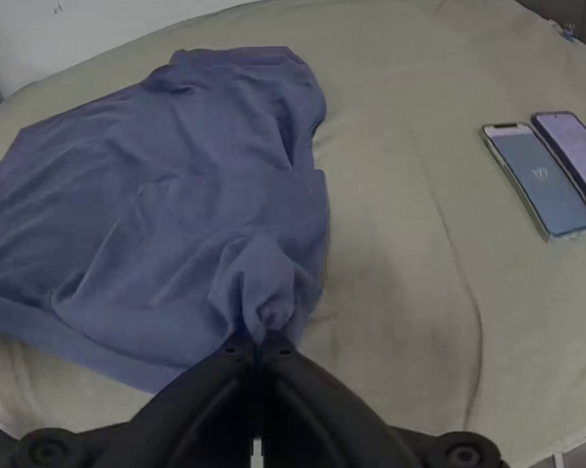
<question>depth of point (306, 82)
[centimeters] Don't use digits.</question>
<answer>thirty centimetres</answer>
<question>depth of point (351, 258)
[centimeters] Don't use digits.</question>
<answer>twenty-one centimetres</answer>
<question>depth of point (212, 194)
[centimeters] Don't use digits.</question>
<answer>twenty-two centimetres</answer>
